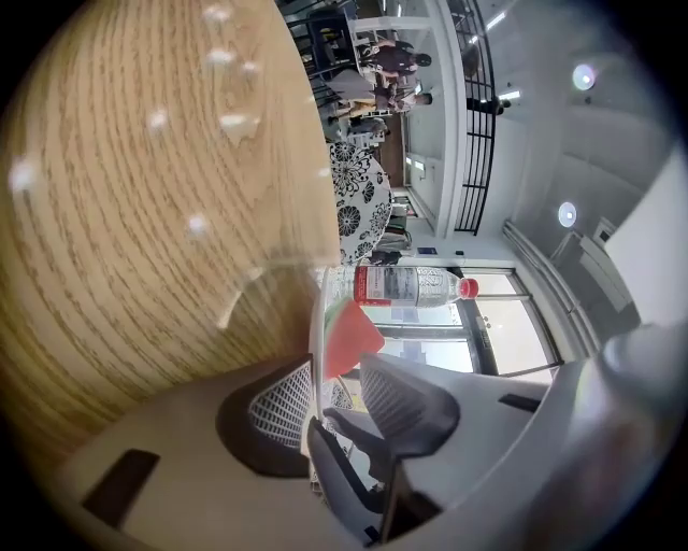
Query: Jaw opening for the bottle seen at x=378, y=285?
Result: approximately 5.2cm
Query: What distance separates the bottle seen at x=378, y=285 from the camera?
Result: approximately 20.9cm
